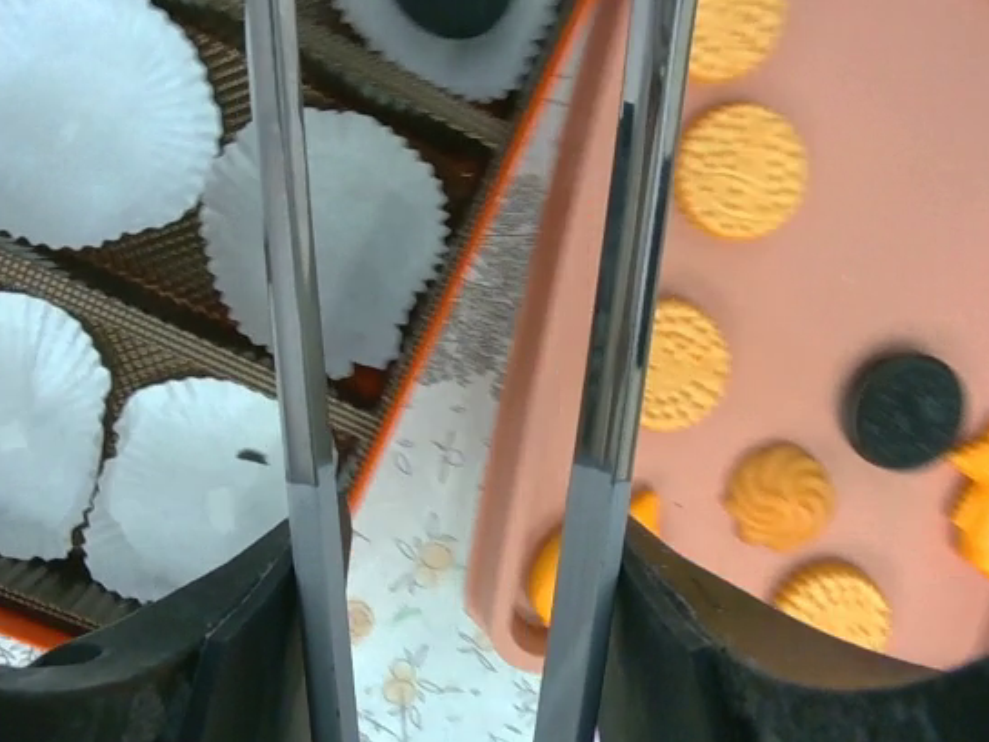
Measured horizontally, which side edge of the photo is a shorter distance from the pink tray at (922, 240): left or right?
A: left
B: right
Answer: B: right
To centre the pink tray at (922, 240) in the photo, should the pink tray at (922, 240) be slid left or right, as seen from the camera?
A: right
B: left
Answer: B: left
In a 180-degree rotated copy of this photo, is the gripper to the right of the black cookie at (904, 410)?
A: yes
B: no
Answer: A: yes
